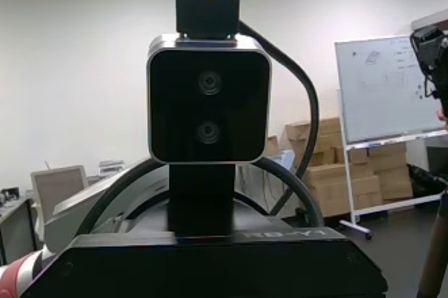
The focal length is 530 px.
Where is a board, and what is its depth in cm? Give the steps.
Pixel: (378, 87)
Endpoints: (382, 38), (393, 135)
Apparent span = √((393 − 382)² + (135 − 38)²) = 98 px
Physical span ≈ 88.2 cm
Distance = focal length × physical span / apparent span = 530 × 88.2 / 98 = 477.0 cm
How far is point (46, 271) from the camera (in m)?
0.15
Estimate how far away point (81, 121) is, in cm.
489.3
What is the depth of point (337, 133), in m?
5.02
